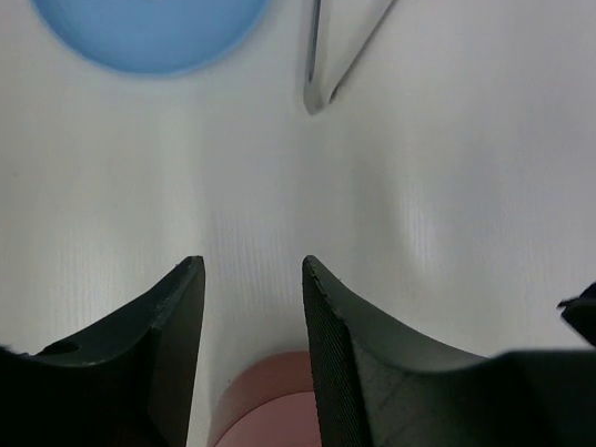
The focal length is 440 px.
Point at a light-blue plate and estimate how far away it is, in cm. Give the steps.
Pixel: (151, 10)
Edge pixels: (37, 9), (265, 9)
Size in the image = 265 - 37 = 228 px
Actual size ≈ 17.7 cm
Depth = focal length · actual size / size in the image = 440 · 17.7 / 228 = 34.2 cm
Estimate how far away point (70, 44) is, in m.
0.331
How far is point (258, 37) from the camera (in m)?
0.353
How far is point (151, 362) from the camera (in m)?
0.079
